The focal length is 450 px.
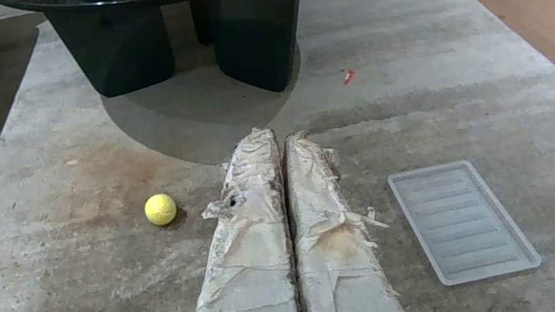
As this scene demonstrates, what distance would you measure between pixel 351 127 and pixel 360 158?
0.357 ft

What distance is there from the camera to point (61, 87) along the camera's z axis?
1365 mm

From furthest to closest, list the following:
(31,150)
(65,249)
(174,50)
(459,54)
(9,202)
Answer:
(174,50)
(459,54)
(31,150)
(9,202)
(65,249)

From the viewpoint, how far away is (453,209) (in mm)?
922

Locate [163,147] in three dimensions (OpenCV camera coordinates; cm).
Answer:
(-29.4, -2.1, 112.5)

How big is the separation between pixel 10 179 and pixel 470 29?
1377 mm

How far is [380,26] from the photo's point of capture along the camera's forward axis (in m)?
1.465

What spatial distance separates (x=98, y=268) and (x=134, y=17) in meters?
0.652

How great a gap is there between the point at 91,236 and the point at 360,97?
755 millimetres

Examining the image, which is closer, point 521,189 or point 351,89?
point 521,189

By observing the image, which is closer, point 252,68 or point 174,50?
point 252,68

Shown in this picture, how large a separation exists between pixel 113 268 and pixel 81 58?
0.615 meters

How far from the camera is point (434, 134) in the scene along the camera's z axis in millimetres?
1086

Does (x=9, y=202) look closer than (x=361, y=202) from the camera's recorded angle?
No

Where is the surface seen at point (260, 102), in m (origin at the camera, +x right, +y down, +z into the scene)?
(-0.051, -0.145, 1.227)

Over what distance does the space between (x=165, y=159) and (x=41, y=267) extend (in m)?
0.374

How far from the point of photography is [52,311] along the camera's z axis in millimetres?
811

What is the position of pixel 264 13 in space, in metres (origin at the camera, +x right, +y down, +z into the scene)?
(-0.034, -0.339, 1.077)

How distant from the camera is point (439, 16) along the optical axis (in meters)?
1.478

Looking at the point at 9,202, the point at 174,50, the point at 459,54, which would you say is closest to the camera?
the point at 9,202

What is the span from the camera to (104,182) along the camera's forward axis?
104.9cm

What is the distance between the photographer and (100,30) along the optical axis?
113.7cm

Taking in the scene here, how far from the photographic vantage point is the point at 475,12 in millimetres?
1481
